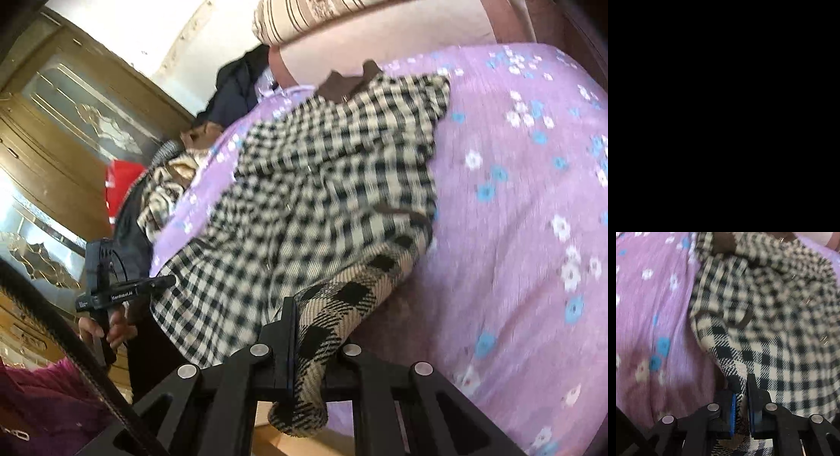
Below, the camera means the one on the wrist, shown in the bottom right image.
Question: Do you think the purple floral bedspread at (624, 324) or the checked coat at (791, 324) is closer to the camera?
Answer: the purple floral bedspread

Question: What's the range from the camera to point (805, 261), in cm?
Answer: 33.7 centimetres

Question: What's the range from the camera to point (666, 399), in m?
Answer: 0.169 metres

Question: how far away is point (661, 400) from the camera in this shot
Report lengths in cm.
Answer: 16.7 centimetres

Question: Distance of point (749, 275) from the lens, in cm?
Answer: 27.9 centimetres

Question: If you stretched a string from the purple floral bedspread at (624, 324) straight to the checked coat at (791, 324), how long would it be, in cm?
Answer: 27.0 centimetres

